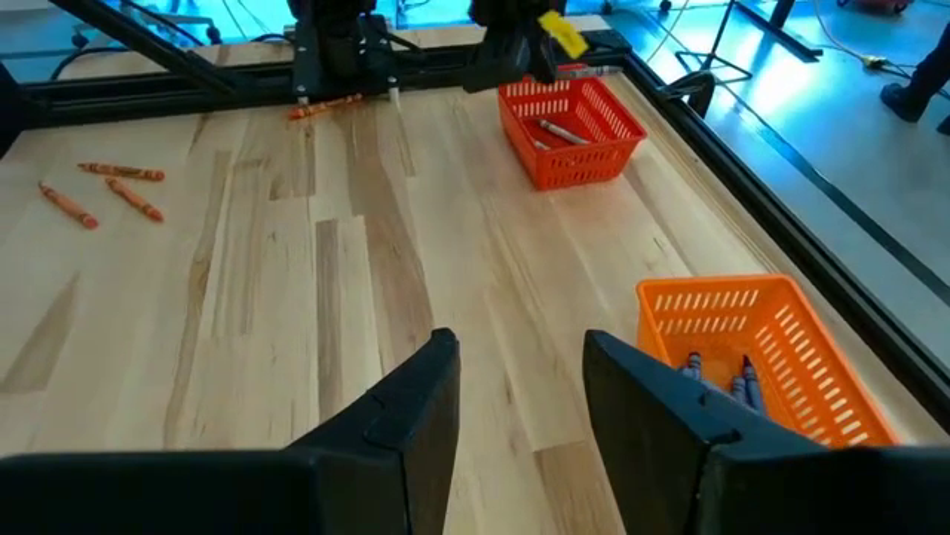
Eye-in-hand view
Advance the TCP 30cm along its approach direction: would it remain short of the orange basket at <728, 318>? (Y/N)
N
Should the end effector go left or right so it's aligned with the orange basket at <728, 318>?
right
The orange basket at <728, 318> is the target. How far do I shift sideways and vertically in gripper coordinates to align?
16.8cm right and 10.3cm down
